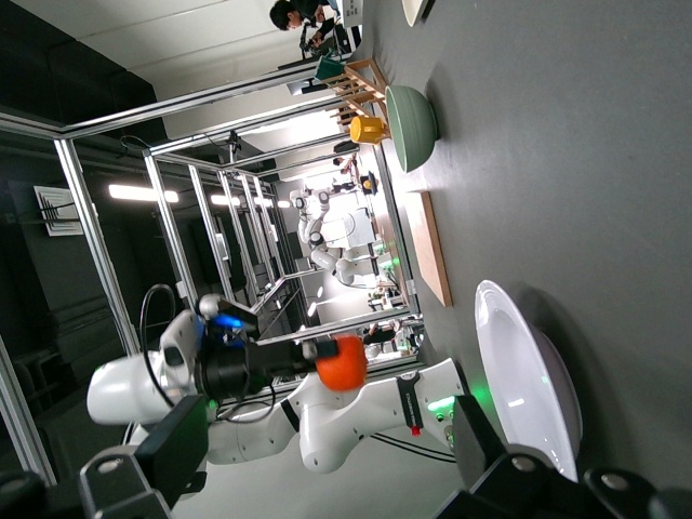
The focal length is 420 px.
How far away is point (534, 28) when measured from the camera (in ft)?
0.884

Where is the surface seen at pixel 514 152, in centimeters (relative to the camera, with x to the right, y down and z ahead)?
(13.9, -9.1, 35.1)

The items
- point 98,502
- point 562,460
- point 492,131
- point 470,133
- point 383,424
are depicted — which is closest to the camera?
point 98,502

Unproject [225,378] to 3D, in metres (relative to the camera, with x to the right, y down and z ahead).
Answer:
(-0.145, 0.138, 0.487)

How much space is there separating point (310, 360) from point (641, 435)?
1.035 ft

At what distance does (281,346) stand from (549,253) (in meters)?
0.304

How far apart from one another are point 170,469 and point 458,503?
0.085 meters

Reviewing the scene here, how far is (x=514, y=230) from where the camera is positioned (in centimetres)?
39.5

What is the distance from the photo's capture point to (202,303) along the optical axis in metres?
0.528

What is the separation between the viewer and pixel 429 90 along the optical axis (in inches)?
23.42

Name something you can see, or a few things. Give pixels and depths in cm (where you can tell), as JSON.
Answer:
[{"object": "plate", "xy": [524, 378], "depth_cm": 43.8}, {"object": "orange", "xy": [343, 364]}]

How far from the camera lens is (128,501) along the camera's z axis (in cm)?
8.9

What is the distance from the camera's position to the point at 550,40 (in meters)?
0.254

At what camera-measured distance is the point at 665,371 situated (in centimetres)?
21.8

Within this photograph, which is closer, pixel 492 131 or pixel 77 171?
pixel 492 131

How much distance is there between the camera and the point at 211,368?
1.613 ft

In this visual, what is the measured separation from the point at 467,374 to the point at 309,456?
376mm

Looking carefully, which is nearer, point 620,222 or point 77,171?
point 620,222
